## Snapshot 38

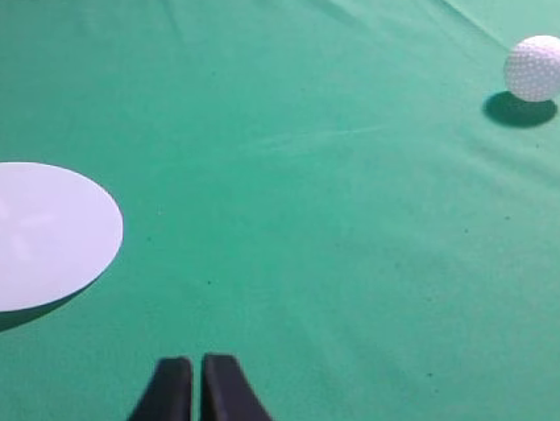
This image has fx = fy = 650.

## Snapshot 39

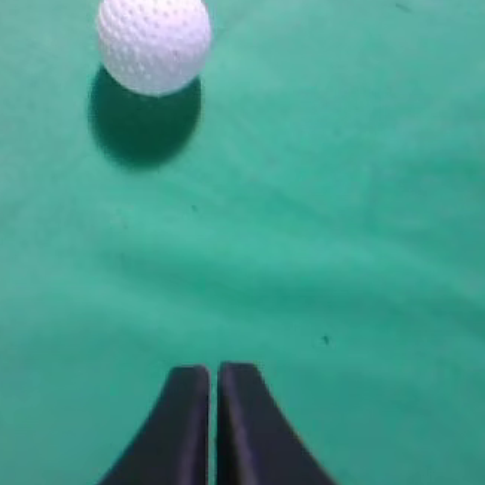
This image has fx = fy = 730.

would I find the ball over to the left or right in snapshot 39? left
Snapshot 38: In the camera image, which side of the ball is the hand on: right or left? left
